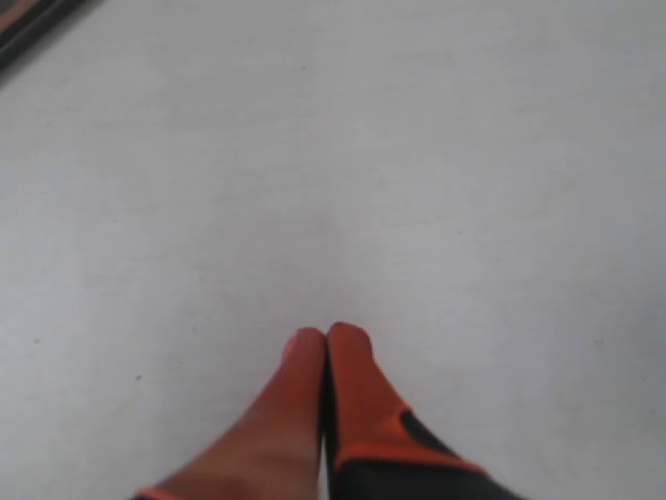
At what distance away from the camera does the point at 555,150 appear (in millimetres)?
220

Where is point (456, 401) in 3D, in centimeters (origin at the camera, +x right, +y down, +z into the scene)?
(5.1, 7.0, 21.0)

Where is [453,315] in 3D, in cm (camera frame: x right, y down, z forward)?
(5.1, 3.6, 21.4)

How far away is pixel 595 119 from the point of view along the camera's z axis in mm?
220

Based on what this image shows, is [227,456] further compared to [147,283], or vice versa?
[147,283]

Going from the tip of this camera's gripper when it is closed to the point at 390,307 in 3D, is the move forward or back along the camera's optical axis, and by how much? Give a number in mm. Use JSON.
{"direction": "forward", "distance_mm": 97}

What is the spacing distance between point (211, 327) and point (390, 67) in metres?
0.141

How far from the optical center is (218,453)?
68mm

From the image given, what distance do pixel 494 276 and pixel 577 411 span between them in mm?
60

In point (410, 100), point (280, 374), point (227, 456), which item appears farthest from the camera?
point (410, 100)

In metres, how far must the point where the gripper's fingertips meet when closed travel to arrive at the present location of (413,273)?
0.105

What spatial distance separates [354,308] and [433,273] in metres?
0.037

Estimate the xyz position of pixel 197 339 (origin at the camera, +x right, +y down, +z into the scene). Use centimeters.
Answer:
(-5.9, 4.8, 22.5)

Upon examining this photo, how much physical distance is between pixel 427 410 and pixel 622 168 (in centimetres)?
12.9

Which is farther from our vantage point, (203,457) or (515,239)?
(515,239)

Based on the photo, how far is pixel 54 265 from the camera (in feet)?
0.776

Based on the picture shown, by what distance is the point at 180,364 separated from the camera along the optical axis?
0.224 metres

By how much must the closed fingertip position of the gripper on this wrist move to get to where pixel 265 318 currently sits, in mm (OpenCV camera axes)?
(-28, 7, 102)

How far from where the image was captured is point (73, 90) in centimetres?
24.9

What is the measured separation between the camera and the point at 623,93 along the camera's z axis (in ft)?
0.724

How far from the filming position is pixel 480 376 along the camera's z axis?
21.0cm

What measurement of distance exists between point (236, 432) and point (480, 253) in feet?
0.536

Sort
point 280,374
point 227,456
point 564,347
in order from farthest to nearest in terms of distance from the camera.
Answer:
point 564,347, point 280,374, point 227,456

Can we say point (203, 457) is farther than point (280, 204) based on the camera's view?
No

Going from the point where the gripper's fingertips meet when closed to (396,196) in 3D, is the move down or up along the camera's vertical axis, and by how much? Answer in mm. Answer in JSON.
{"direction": "up", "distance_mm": 46}

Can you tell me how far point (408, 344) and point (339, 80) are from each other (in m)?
0.121

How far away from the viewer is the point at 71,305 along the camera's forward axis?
0.233 meters
